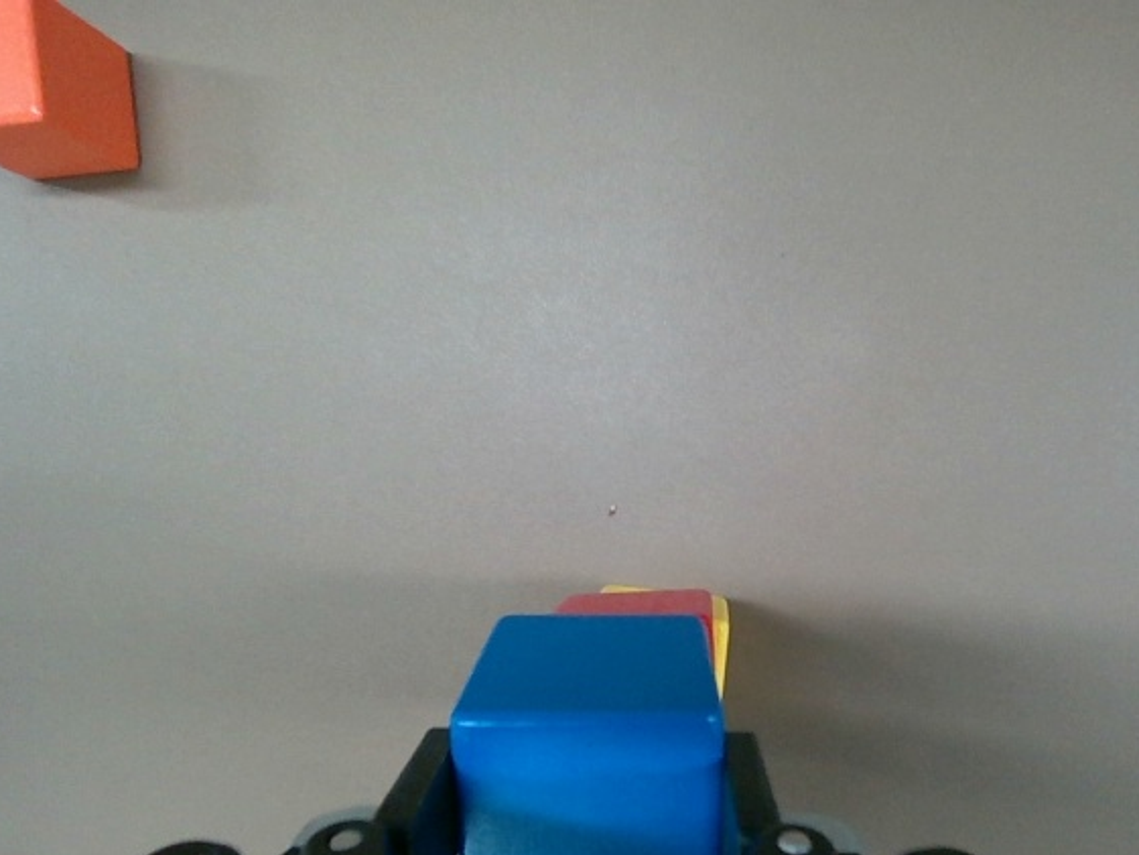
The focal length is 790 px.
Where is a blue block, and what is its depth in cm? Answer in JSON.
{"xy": [589, 803], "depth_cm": 13.9}
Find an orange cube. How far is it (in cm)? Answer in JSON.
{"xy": [61, 92], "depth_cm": 28.7}
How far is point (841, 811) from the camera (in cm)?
31.6
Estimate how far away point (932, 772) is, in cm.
31.3
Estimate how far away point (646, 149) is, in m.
0.311
